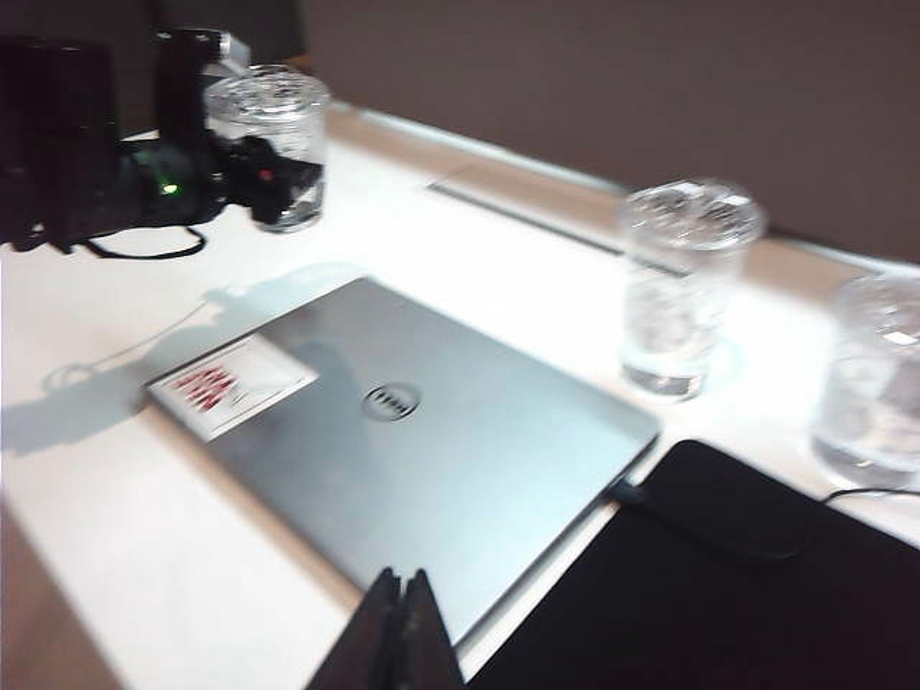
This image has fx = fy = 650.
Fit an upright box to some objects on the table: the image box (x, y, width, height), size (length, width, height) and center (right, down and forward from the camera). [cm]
1. silver laptop: [148, 279, 509, 364], [31.3, 21.7, 2.0], [-4.9, 5.4, 48.0] cm

